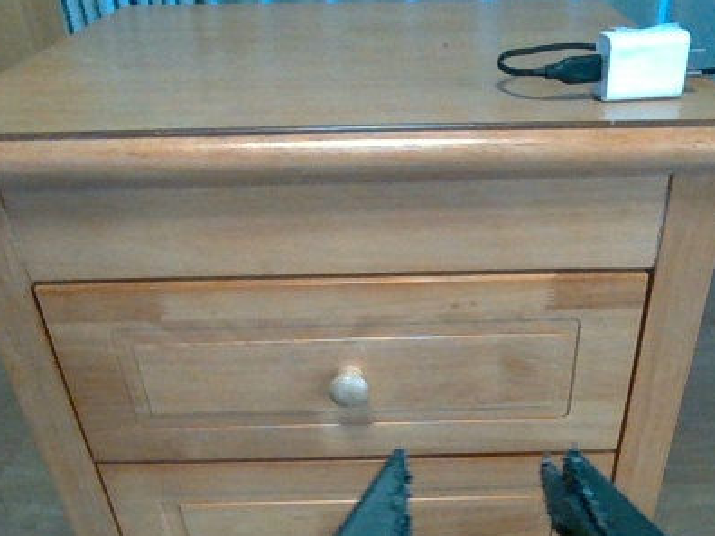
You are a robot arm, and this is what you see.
Where along the depth axis is the spot at [670, 527], counting from the camera in m?
Answer:
0.741
For the spot at [159, 480] and the spot at [683, 535], whose distance to the camera is larger?
Answer:
spot at [683, 535]
Find the depth of the spot at [56, 340]. I need it in m.
Answer:
0.460
